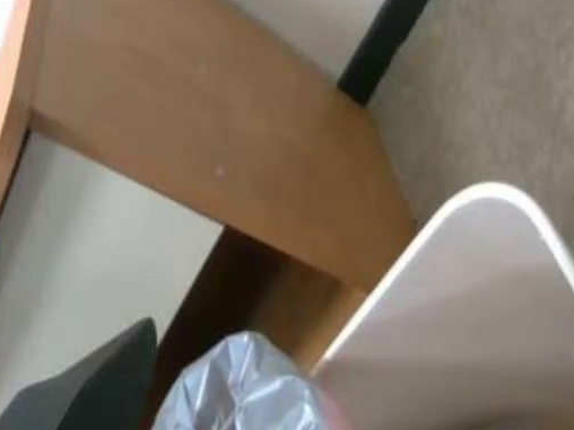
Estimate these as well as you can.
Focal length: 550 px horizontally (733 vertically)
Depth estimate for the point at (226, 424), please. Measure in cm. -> 34 cm
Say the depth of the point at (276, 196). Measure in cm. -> 51 cm
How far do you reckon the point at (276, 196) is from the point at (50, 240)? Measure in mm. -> 187 mm
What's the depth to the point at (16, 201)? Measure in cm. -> 40 cm
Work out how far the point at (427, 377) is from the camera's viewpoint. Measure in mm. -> 337 mm
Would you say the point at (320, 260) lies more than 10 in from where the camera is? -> yes
